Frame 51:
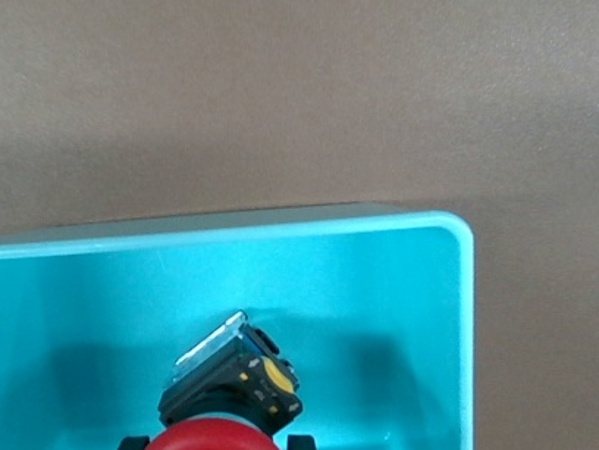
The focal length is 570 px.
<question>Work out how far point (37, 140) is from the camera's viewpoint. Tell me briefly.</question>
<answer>The camera is separated from point (37, 140) by 19.0 cm.</answer>
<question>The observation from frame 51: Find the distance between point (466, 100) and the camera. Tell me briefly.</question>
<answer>Point (466, 100) sits 19.4 cm from the camera.</answer>
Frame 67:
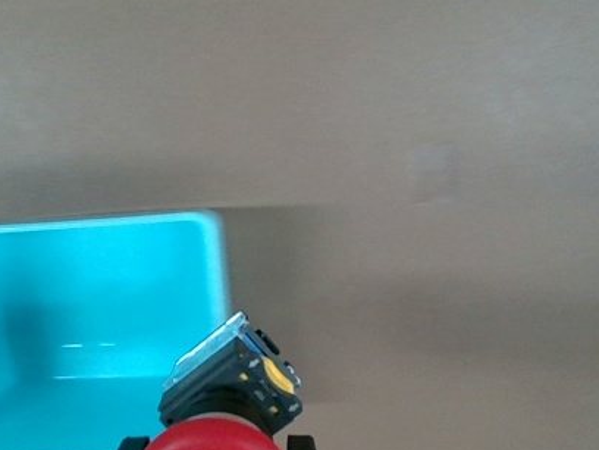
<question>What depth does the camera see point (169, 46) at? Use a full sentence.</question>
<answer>From the viewpoint of this photo, point (169, 46) is 28.0 cm away.</answer>
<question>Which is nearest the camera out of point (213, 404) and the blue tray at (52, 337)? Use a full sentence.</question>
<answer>For point (213, 404) versus the blue tray at (52, 337), closer to the camera is point (213, 404).</answer>
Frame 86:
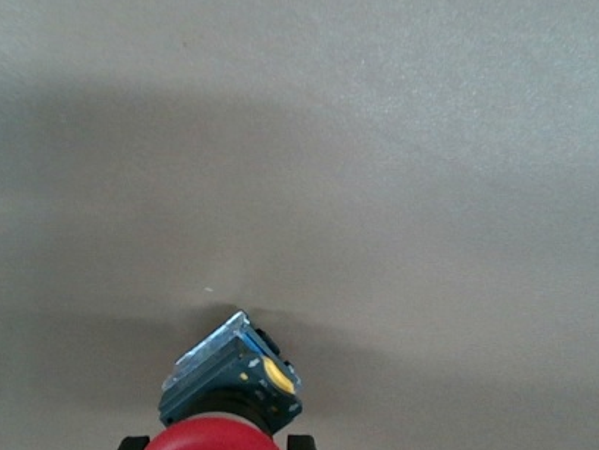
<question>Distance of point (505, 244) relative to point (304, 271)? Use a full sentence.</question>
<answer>Point (505, 244) lies at a distance from point (304, 271) of about 7.1 cm.</answer>
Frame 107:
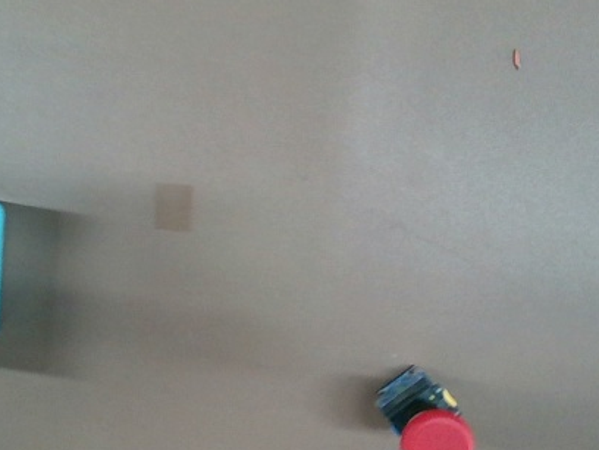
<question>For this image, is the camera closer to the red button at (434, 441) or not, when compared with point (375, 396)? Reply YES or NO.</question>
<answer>YES</answer>
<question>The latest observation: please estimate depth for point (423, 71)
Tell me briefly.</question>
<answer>Point (423, 71) is at a depth of 35.8 cm.</answer>
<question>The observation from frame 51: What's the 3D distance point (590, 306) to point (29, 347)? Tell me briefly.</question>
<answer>Going straight from point (590, 306) to point (29, 347) covers 19.8 cm.</answer>
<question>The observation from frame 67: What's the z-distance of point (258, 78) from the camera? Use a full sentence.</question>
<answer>The distance from the camera to point (258, 78) comes out to 28.4 cm.</answer>
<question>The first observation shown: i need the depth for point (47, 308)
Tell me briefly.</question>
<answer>Point (47, 308) sits 19.9 cm from the camera.</answer>
